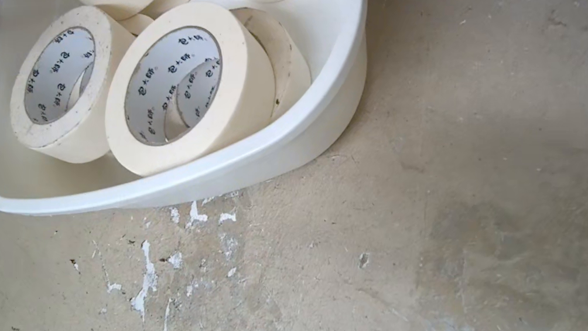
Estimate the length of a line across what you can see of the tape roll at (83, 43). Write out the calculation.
Real size ≈ 11.5 cm
Edges: (51, 156), (87, 6)
Size in pixels = √((87 − 51)² + (156 − 6)²) = 154 px
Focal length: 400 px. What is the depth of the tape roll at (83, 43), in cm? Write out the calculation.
Depth = focal length × real size ÷ size in pixels = 400 × 11.5 ÷ 154 = 29.9 cm
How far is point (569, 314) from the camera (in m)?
0.203
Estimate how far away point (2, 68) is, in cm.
35.6
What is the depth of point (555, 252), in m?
0.213
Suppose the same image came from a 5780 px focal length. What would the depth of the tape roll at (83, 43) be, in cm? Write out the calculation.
Depth = focal length × real size ÷ size in pixels = 5780 × 11.5 ÷ 154 = 431.6 cm
